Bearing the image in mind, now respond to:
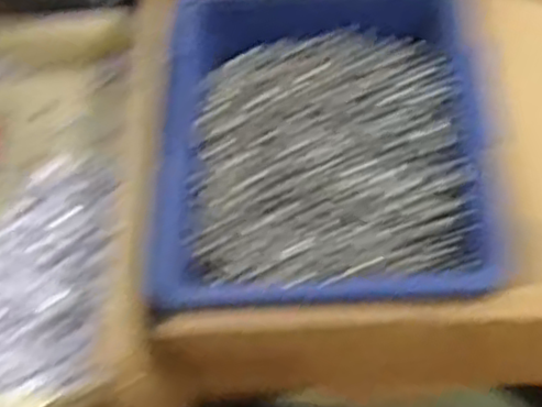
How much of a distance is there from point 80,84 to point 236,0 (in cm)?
10.1

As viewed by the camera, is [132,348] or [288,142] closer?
[132,348]

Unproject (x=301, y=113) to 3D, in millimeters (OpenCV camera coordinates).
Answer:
(13, -37, 314)

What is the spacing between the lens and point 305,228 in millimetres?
289

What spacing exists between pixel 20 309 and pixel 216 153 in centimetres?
9.9

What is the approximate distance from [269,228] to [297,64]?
7.6 cm

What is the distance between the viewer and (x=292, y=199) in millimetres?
298

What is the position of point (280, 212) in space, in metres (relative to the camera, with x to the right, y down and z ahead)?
(0.004, 0.004, 0.295)

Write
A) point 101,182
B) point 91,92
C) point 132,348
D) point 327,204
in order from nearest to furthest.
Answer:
point 132,348 < point 327,204 < point 101,182 < point 91,92

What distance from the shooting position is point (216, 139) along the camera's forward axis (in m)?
0.307

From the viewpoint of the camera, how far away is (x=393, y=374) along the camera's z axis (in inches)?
11.32

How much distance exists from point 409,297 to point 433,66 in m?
0.105

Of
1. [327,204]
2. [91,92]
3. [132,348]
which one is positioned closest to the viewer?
[132,348]

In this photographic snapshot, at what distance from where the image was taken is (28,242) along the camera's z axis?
327 millimetres

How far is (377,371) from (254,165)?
0.305ft

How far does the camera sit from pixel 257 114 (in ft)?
1.029

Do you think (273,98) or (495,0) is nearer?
(273,98)

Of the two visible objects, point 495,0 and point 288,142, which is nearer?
point 288,142

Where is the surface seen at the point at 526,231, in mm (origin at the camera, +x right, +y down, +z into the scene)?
(106, 12, 309)

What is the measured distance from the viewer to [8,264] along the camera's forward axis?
0.321 m

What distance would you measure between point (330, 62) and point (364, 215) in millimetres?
72

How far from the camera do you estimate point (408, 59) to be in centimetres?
31.3

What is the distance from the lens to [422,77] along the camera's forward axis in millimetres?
308
